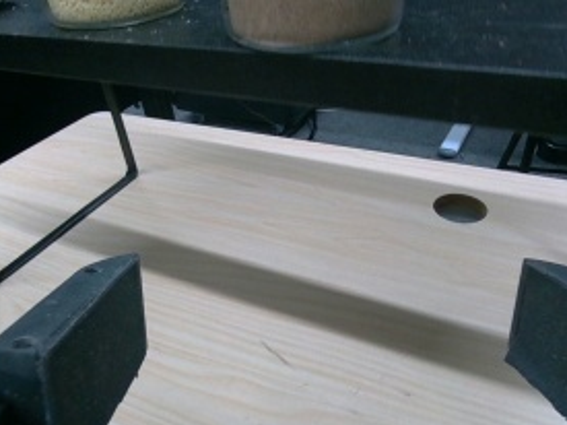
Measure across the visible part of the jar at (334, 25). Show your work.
Physical size ≈ 5.3 cm
Endpoints: (227, 25), (396, 25)
Size in pixels = 396 - 227 = 169 px
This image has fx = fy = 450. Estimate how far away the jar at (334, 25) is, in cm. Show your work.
Distance = focal length · physical size / size in pixels = 450 · 5.3 / 169 = 14.1 cm
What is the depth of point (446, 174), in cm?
48.0
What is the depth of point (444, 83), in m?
0.119
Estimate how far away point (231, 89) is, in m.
0.150
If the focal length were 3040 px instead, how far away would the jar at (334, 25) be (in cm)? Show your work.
Distance = focal length · physical size / size in pixels = 3040 · 5.3 / 169 = 95.3 cm
